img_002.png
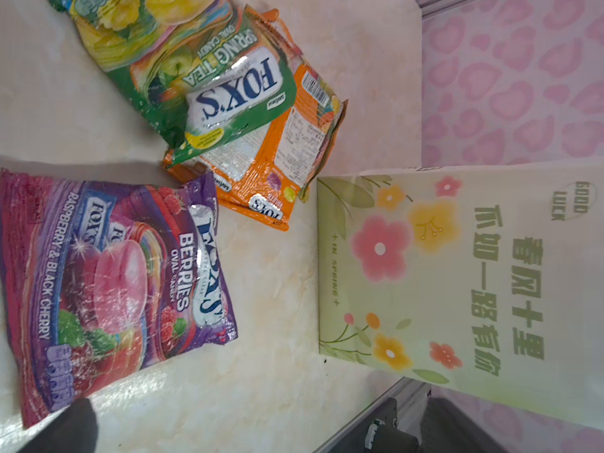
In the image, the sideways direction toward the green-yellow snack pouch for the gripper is left.
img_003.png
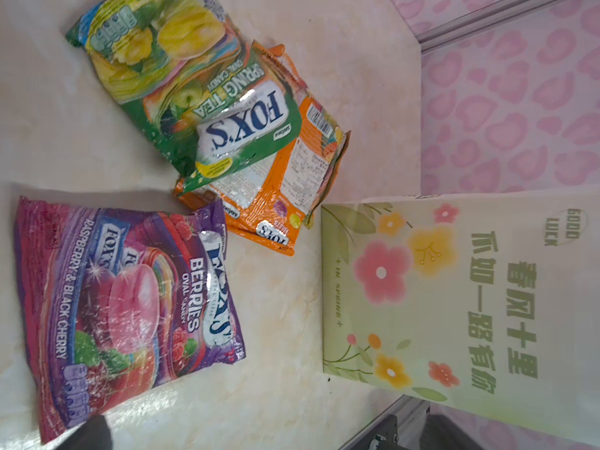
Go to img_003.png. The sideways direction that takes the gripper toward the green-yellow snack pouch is left.
